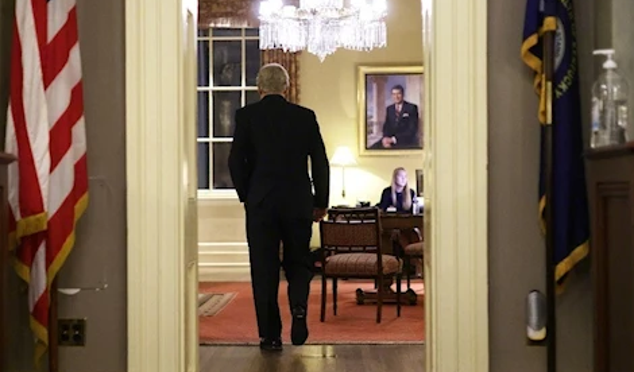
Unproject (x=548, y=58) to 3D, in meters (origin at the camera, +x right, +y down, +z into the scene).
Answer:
(0.88, -0.49, 3.70)

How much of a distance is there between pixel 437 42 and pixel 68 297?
1.83 meters

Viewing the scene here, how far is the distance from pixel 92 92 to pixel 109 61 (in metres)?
0.15

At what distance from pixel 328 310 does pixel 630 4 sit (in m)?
4.49

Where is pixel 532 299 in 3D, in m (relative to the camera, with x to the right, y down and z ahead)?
(0.86, 0.46, 3.89)

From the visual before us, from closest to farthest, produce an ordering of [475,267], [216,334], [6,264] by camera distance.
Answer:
[6,264] → [475,267] → [216,334]

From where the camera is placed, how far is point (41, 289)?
371cm

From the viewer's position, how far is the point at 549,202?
3.73 metres

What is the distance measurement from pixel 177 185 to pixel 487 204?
1257mm

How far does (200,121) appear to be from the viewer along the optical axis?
10.5m

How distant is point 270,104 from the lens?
5.53 metres

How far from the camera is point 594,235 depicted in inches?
140

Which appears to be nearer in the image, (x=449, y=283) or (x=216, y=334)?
(x=449, y=283)

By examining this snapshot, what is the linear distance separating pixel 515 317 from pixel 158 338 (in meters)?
1.45

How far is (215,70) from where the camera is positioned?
10466mm

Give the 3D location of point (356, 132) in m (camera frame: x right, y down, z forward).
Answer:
(0.43, -0.58, 10.55)

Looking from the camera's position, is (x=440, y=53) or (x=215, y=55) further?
(x=215, y=55)

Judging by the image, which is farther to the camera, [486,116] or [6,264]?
[486,116]

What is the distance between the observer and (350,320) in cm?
718

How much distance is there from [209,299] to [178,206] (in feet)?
15.0

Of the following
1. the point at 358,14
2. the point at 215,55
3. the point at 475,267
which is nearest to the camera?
the point at 475,267

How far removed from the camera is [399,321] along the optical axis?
7088 mm

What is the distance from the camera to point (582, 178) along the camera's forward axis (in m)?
3.78
